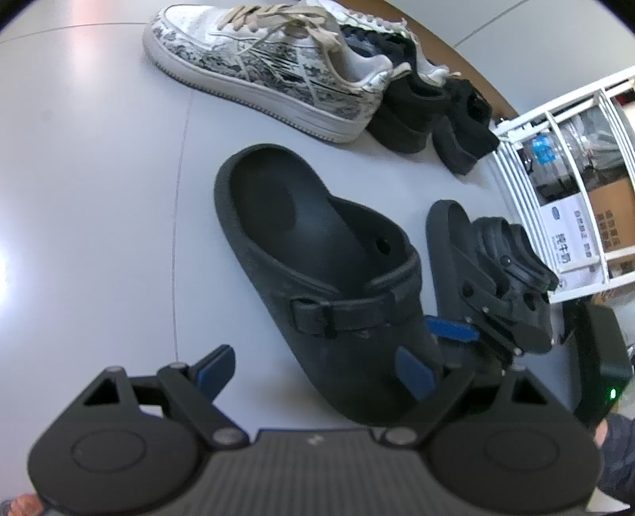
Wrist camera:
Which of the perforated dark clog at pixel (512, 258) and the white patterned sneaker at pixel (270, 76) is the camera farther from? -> the perforated dark clog
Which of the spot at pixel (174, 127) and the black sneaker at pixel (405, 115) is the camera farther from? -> the black sneaker at pixel (405, 115)
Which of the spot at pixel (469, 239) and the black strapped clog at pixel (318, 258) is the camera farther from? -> the spot at pixel (469, 239)
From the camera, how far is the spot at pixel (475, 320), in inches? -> 9.7 in
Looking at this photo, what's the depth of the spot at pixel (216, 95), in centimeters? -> 25.4 cm
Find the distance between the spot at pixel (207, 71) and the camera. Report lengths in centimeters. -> 22.4 cm
